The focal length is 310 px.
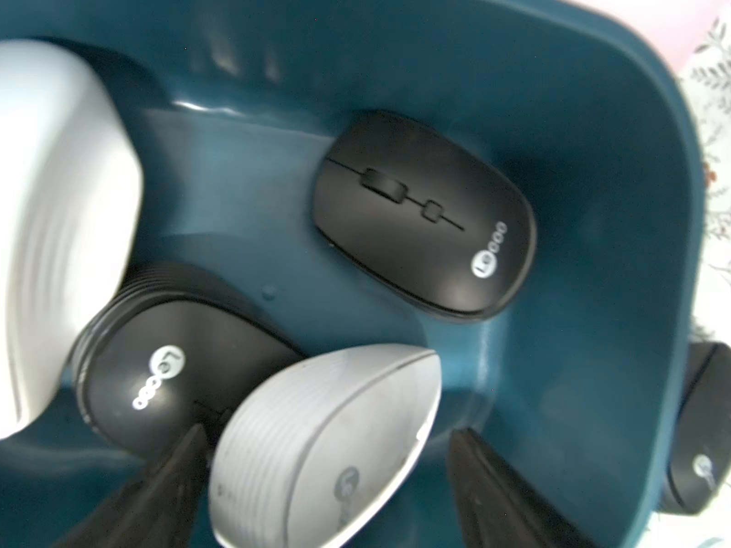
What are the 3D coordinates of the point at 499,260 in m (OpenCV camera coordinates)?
(0.048, -0.005, 0.119)

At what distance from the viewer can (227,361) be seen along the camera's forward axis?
9.5 centimetres

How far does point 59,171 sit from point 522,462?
0.19 meters

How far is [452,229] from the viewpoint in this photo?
0.375 ft

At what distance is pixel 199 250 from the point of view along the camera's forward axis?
11.4 cm

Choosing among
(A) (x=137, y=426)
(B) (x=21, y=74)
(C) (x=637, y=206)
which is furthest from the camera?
(C) (x=637, y=206)

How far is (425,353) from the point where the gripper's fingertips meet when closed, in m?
0.04

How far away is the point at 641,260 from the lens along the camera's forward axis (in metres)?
0.11

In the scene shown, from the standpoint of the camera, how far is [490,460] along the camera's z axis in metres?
0.08

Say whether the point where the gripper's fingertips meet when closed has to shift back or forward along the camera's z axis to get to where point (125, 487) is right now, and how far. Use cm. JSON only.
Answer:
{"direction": "back", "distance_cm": 3.1}

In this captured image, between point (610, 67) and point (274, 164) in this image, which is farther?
point (274, 164)

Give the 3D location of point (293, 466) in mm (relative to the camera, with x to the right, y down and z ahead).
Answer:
(-18, 44, 75)

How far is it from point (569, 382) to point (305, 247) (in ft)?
0.38

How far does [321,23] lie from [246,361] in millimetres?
95

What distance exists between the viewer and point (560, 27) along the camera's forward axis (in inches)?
3.23

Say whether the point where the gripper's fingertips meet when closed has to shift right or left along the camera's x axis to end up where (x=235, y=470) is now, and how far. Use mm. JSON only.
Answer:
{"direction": "left", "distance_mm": 23}

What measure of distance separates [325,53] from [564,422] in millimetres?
152

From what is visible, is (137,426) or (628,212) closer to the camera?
(137,426)

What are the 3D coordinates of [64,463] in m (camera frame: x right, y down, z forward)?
(-0.115, 0.068, 0.106)

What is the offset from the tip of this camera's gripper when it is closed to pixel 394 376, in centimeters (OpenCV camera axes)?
(1.9, -1.9, 0.4)

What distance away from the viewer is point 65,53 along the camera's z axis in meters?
0.07

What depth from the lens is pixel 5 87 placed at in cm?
6.1

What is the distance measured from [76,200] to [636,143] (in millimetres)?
162

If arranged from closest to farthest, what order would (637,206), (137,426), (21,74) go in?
(21,74) → (137,426) → (637,206)

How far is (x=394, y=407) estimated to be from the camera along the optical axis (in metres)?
0.10

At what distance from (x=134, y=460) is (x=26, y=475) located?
0.03 m

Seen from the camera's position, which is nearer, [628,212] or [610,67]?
[610,67]
